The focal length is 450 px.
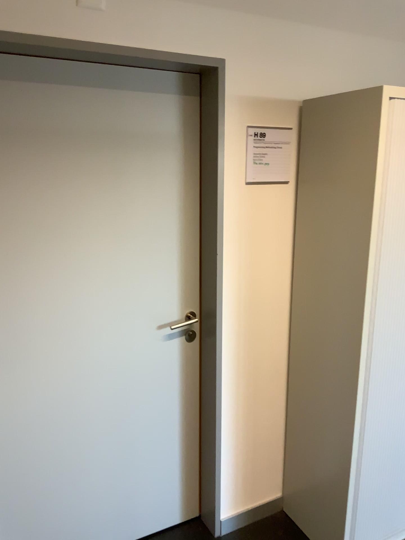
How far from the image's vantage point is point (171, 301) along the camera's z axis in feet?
6.16

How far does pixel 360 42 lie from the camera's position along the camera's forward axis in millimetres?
1897

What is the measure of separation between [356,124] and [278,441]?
146cm

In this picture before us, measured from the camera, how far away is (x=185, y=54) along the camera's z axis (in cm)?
154

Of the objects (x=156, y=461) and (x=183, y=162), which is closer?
(x=183, y=162)

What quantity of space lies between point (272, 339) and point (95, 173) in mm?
1028

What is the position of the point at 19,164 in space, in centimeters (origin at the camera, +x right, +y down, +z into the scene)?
(-61, -33, 149)

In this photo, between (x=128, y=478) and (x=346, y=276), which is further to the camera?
(x=128, y=478)

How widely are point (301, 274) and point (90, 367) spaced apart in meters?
0.93

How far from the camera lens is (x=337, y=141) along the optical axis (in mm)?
1633

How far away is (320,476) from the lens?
1910mm

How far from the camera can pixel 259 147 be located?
5.81 ft

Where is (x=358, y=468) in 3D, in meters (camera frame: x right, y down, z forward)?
(0.62, 0.81, 1.78)

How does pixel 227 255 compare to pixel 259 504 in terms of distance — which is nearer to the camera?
pixel 227 255

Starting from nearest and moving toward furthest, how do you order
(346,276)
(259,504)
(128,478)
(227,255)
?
(346,276), (227,255), (128,478), (259,504)

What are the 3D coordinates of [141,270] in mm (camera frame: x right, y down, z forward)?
(-239, 24, 1775)

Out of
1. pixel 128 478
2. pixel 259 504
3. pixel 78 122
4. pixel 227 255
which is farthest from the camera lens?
pixel 259 504

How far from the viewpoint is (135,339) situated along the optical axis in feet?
5.98

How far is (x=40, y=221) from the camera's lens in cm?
156

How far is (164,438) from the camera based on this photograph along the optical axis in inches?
78.2

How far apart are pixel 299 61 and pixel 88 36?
2.75 feet

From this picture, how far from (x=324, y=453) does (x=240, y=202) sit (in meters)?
1.10

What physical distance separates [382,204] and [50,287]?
120 cm
